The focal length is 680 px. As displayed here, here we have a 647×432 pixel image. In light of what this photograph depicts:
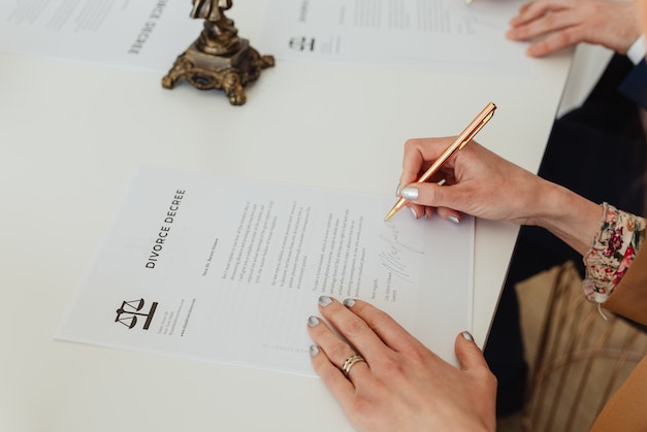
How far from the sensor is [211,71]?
3.39ft

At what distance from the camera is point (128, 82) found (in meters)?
1.07

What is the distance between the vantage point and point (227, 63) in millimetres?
1029

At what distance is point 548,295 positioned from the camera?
74.0 inches

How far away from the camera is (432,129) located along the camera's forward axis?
39.1 inches

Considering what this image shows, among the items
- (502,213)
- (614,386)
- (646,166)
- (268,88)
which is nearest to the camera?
(502,213)

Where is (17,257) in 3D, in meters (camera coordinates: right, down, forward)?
(-0.36, 0.05, 0.81)

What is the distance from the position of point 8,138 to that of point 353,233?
0.51 m

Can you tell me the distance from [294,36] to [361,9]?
14 centimetres

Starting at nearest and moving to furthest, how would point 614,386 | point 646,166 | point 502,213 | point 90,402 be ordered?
point 90,402, point 502,213, point 646,166, point 614,386

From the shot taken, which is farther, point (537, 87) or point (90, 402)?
point (537, 87)

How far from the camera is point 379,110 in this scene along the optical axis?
1023 mm

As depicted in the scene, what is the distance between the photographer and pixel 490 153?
2.85 ft

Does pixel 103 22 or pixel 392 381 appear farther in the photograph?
pixel 103 22

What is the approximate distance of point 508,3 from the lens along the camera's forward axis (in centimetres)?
124

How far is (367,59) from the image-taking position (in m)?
1.11

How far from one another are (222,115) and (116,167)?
18cm

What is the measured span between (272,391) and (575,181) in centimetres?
84

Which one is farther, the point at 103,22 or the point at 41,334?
the point at 103,22

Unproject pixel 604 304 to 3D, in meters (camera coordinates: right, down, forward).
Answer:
(0.38, 0.12, 0.93)

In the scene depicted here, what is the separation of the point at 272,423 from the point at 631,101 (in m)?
1.08

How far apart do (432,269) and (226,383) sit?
0.90 feet

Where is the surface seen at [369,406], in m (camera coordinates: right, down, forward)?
(0.04, 0.18, 0.66)
